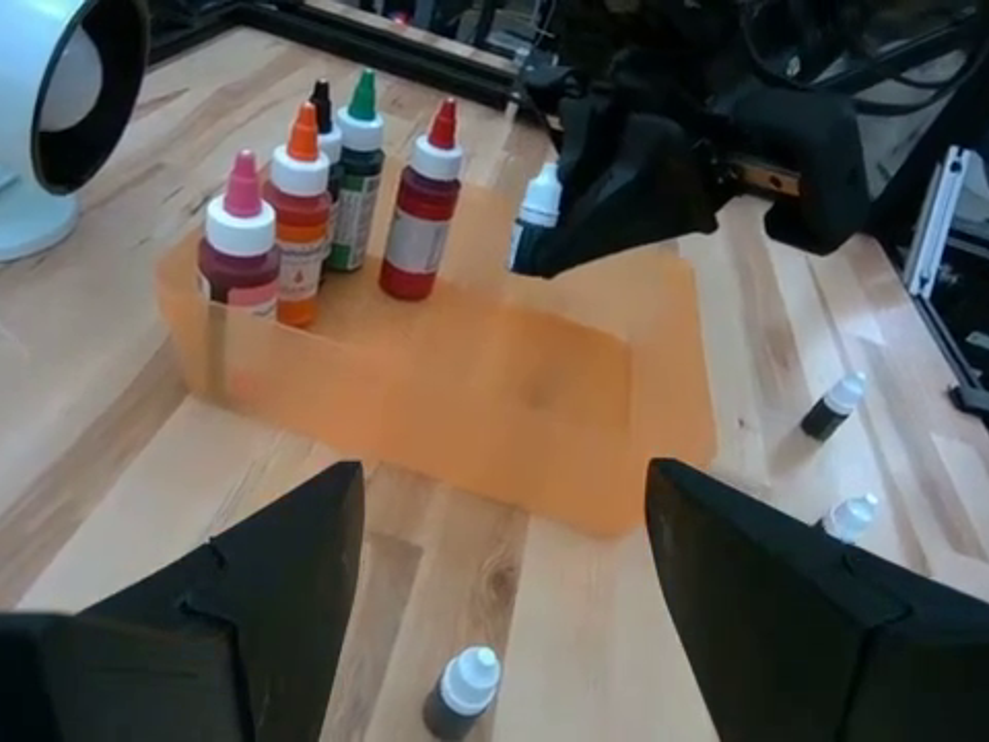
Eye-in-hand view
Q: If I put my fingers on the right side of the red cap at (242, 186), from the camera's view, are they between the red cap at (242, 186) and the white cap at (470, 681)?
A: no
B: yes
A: B
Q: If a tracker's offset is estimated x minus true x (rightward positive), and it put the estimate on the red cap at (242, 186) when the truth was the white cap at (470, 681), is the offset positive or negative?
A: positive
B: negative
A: B
